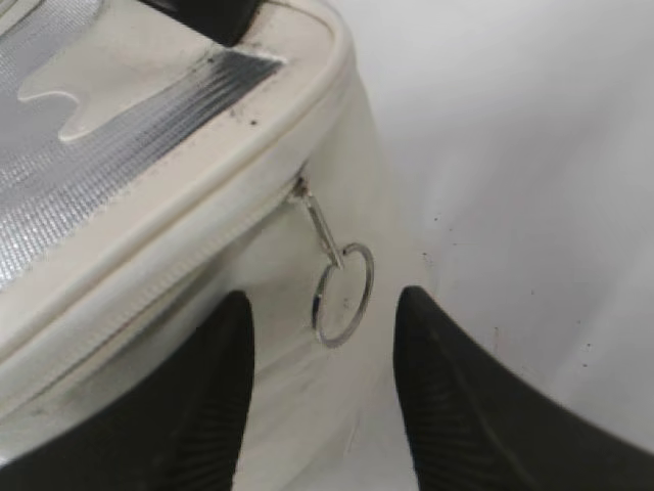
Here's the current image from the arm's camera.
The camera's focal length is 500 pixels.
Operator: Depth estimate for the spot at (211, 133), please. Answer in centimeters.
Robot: 10.5 centimeters
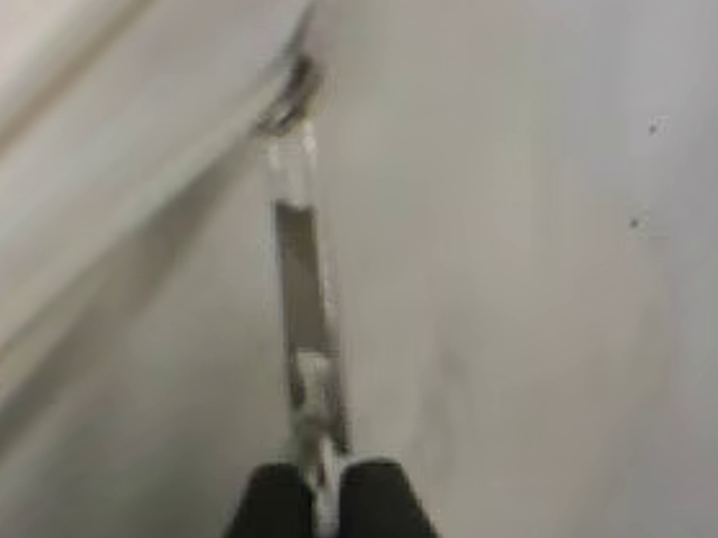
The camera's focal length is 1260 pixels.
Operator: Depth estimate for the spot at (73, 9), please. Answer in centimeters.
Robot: 8.7 centimeters
